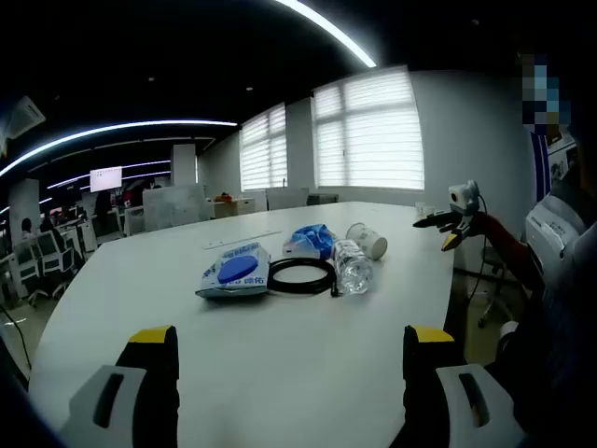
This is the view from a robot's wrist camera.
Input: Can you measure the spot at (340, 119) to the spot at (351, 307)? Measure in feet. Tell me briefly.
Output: Roughly 9.8 ft in a straight line.
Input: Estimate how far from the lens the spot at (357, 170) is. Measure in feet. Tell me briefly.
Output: Looks like 8.3 ft.
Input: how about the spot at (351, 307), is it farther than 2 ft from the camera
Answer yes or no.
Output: No.
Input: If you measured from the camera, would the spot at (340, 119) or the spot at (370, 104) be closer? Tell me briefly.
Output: That's the spot at (370, 104).
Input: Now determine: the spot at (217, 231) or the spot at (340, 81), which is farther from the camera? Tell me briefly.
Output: I think the spot at (340, 81).
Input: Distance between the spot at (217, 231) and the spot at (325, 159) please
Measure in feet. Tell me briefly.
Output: I'd say 8.2 ft.
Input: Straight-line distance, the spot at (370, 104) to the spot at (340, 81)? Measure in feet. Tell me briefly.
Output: 2.3 ft
